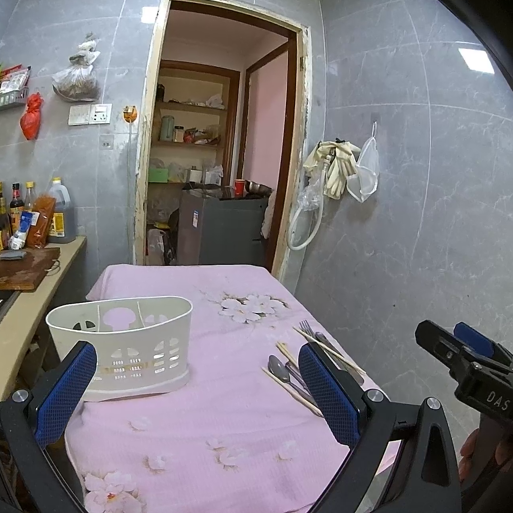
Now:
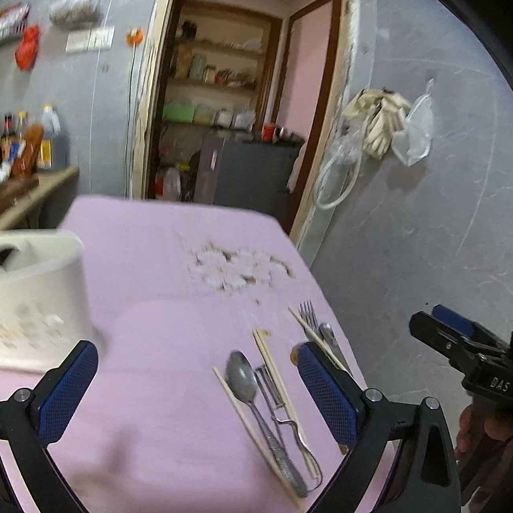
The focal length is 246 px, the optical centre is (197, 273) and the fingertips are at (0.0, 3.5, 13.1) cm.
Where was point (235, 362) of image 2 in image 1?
[274, 361]
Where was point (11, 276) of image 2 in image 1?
[154, 323]
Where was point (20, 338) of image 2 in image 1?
[149, 368]
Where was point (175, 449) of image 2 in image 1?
[263, 411]
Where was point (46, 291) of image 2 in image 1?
[176, 331]
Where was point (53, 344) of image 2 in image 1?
[170, 369]
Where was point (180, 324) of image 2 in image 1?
[230, 347]
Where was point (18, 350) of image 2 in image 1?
[143, 379]
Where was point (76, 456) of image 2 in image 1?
[206, 432]
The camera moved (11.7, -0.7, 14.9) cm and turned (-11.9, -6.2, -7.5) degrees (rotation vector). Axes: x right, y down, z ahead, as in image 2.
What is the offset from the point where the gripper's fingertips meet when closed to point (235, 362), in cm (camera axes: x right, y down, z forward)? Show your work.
Same point in image 1: (274, 361)
Lens distortion: too large to triangulate
Estimated depth ~ 24.4 cm
Right of the camera ~ 4.0 cm
Down from the camera ~ 9.3 cm
Offset = (right, down, depth) - fingertips = (4.0, 9.3, 24.4) - (0.0, 3.5, 13.1) = (4.0, 5.8, 11.3) cm
Between the fingers? no
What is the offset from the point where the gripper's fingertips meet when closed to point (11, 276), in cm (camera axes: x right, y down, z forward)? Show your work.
Same point in image 1: (154, 323)
Lens distortion: too large to triangulate
Estimated depth ~ 14.0 cm
Right of the camera ~ -13.5 cm
Down from the camera ~ 0.2 cm
Offset = (right, down, depth) - fingertips = (-13.5, 0.2, 14.0) - (0.0, 3.5, 13.1) = (-13.5, -3.3, 0.9) cm
Between the fingers? no
